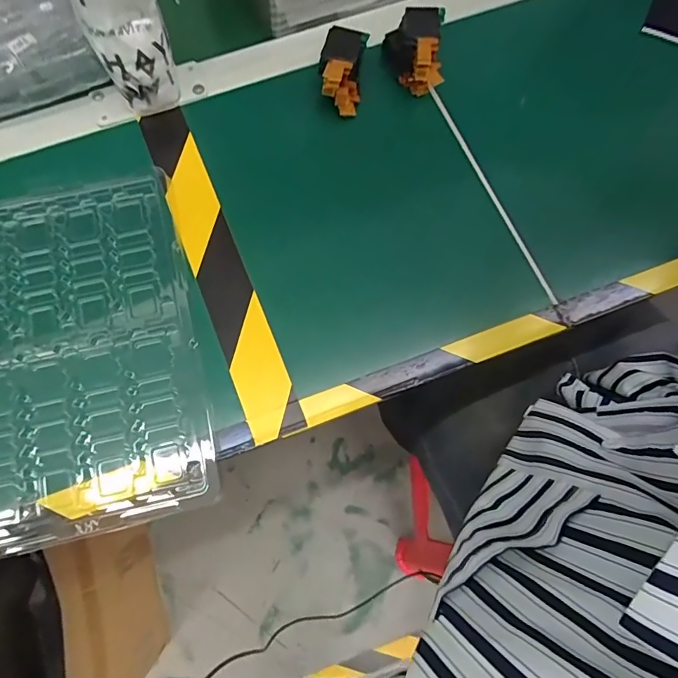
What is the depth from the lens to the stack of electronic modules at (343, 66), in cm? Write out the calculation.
Edge pixels: (351, 28), (339, 117)
True size parallel to the image plane ~ 7.4 cm
Size in the image = sqrt((351 - 339)**2 + (117 - 28)**2) = 90 px
Focal length ~ 440 px
Depth = focal length * true size / size in the image = 440 * 7.4 / 90 = 36.2 cm
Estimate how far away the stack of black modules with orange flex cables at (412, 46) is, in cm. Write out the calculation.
Edge pixels: (415, 7), (415, 97)
True size parallel to the image plane ~ 7.6 cm
Size in the image = 97 - 7 = 90 px
Depth = focal length * true size / size in the image = 440 * 7.6 / 90 = 37.2 cm
